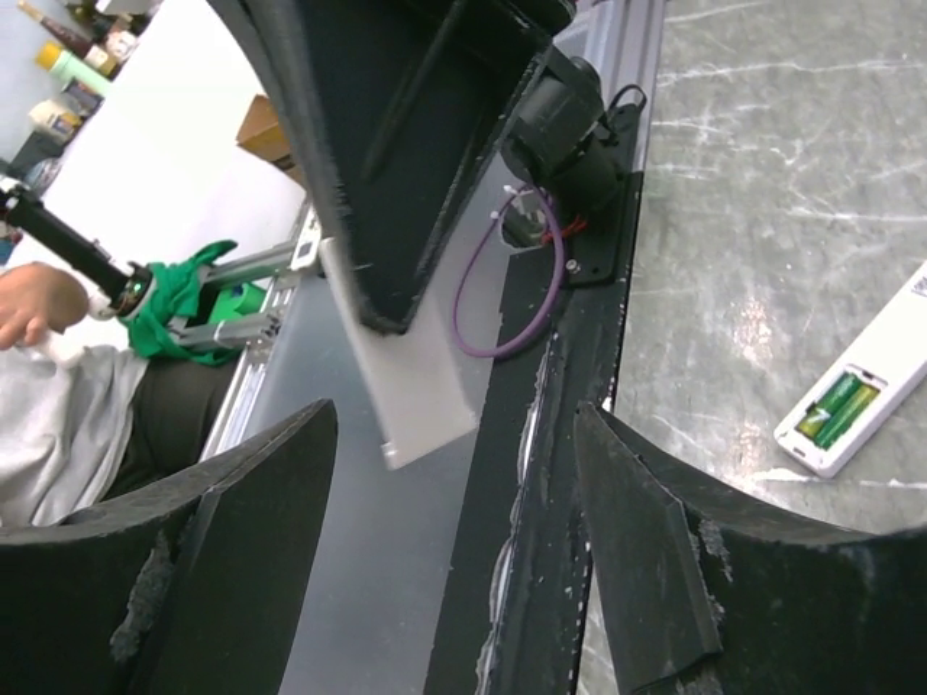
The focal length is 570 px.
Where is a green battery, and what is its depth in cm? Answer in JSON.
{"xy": [837, 394], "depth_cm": 32.4}
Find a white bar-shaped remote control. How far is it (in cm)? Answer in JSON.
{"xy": [884, 365], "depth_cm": 32.1}
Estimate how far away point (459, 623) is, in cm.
42.3
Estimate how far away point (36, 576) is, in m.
0.049
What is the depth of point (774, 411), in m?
0.360
